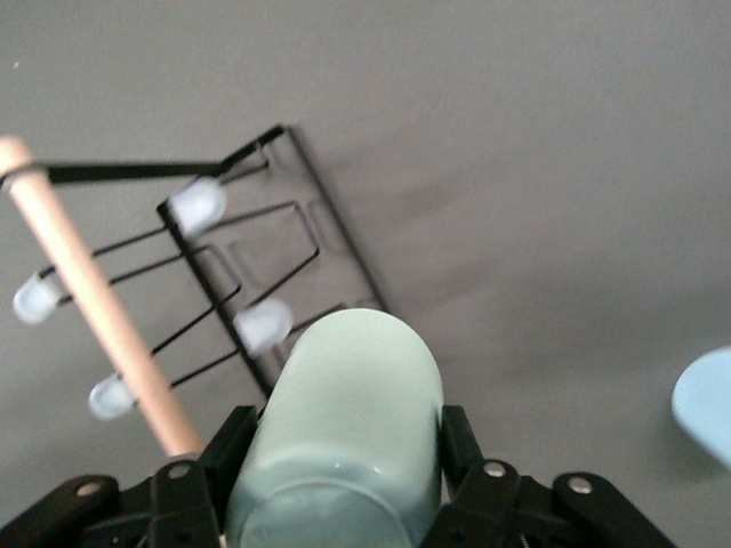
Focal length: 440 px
depth at the green cup:
12.8 centimetres
pixel of the light blue cup:
<706, 407>
the spot at pixel <362, 306> depth value:
35.5 centimetres
the spot at pixel <152, 47> to the spot at pixel <567, 378> straight line:
41.0 centimetres
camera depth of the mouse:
Not in frame
